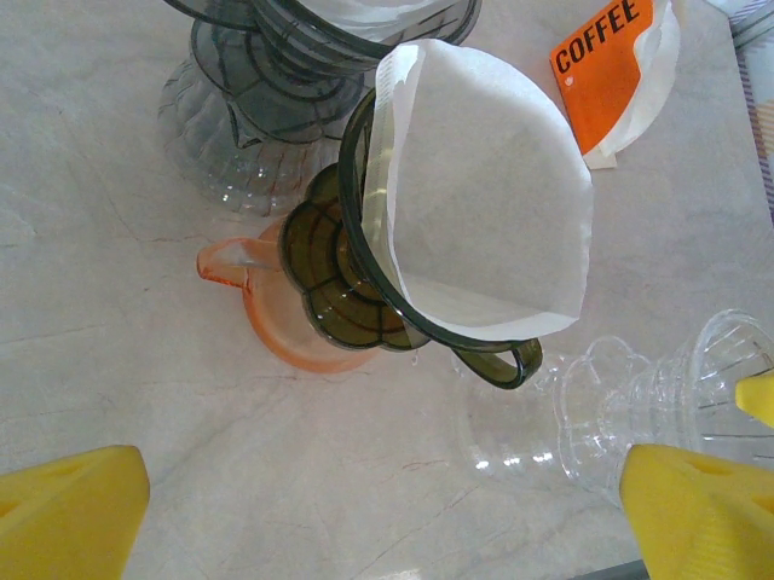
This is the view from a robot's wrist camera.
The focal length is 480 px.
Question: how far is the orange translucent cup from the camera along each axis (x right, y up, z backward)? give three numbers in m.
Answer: -0.064, -0.022, -0.285

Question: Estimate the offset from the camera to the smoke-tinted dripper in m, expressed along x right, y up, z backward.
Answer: -0.048, 0.093, -0.215

